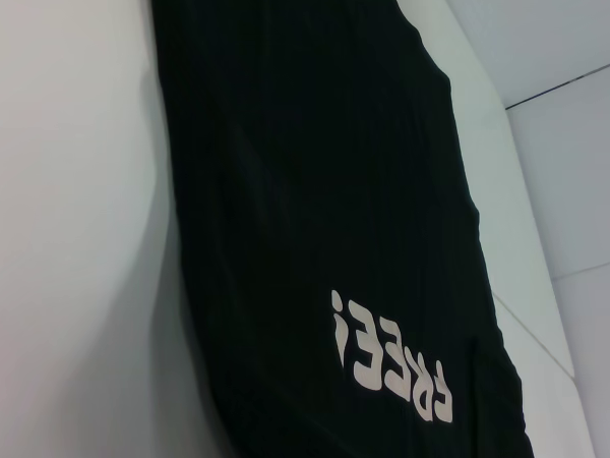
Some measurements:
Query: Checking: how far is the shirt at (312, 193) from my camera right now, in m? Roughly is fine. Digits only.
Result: 0.38
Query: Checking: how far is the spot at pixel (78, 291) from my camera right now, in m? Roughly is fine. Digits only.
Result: 0.21
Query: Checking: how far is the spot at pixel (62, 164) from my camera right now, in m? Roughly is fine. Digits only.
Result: 0.22
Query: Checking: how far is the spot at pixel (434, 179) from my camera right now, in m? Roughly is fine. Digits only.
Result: 0.63
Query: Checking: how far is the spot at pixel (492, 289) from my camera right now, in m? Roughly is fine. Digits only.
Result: 0.70
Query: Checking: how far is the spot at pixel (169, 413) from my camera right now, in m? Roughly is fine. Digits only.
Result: 0.23
